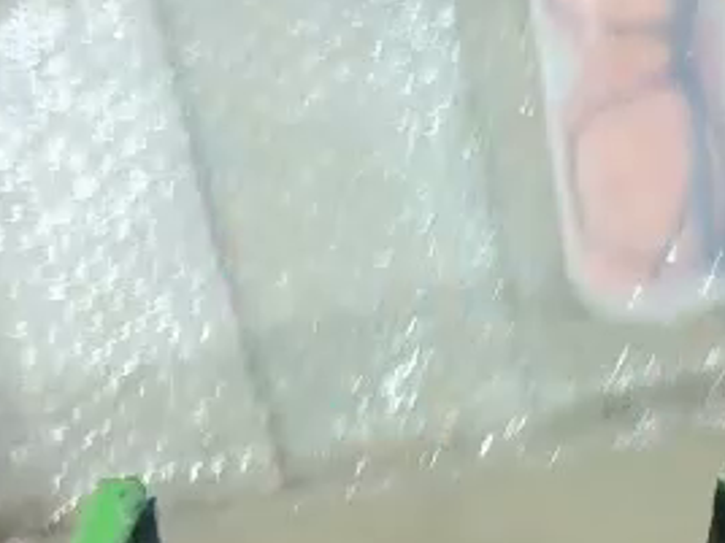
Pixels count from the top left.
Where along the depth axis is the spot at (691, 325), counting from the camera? 30.3 cm
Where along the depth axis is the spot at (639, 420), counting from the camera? 30.9 cm
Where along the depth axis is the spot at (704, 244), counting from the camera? 28.9 cm
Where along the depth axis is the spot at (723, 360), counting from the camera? 30.5 cm
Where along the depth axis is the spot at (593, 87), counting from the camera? 28.2 cm
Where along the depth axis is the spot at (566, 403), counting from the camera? 32.2 cm
